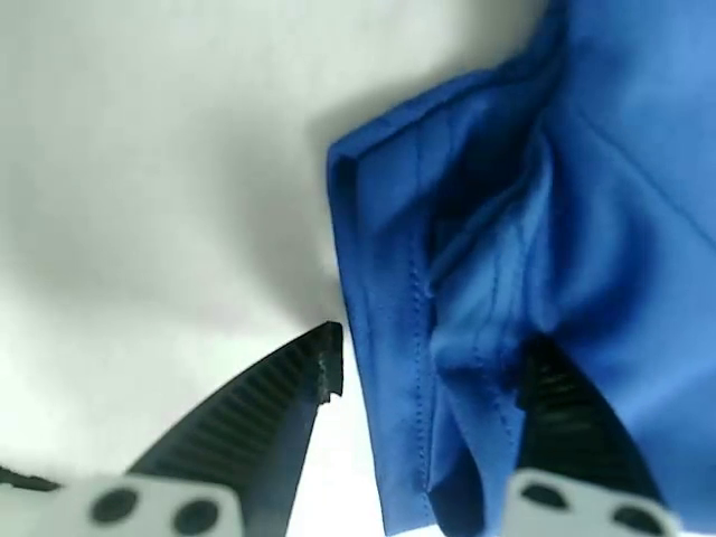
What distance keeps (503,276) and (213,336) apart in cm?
7.0

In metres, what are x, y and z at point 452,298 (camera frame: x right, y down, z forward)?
(0.018, 0.006, 0.110)

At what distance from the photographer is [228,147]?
0.100m

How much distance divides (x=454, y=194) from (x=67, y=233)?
85 mm

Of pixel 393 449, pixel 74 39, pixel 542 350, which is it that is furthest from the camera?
pixel 393 449

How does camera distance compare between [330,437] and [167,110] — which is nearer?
[167,110]

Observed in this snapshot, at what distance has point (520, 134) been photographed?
100mm

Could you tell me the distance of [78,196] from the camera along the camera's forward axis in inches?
4.25

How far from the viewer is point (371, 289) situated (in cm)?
11.3

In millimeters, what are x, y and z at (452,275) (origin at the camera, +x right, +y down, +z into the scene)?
(18, 1, 108)

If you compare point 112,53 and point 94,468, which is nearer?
point 112,53

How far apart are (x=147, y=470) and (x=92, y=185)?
0.197ft

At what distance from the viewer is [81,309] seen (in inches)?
4.81

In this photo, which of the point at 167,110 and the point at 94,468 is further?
the point at 94,468

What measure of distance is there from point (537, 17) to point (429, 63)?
20 millimetres

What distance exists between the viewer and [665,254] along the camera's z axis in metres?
0.105

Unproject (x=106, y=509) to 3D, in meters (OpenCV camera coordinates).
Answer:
(-0.036, 0.033, 0.070)

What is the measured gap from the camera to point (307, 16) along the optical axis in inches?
3.39

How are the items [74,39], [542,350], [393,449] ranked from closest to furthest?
[74,39] < [542,350] < [393,449]

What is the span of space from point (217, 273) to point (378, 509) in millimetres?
90

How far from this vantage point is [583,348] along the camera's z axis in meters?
0.116

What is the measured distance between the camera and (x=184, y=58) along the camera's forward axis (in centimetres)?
9.2
